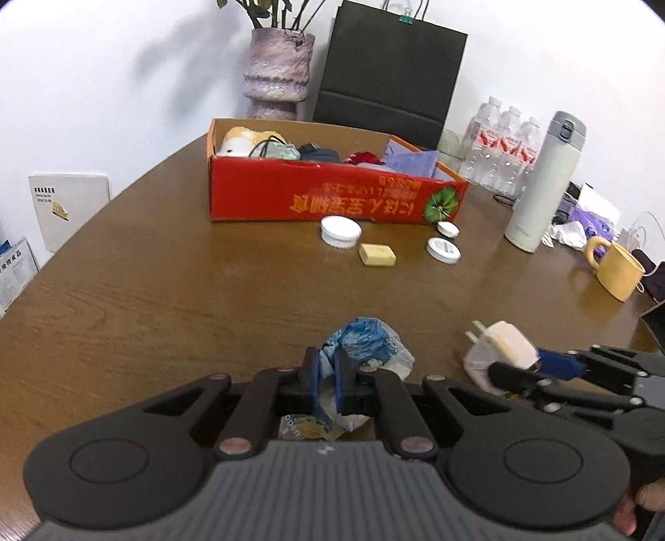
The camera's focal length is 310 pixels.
the point at (354, 311) distance to camera	24.4 cm
lens-to-point at (141, 83) distance	55.4 cm
distance from the point at (190, 405) to the point at (141, 83)	82.2 cm
farther from camera (the point at (126, 287) vs the point at (220, 124))	the point at (220, 124)
closer to camera (the point at (209, 307) vs the point at (190, 405))	the point at (190, 405)
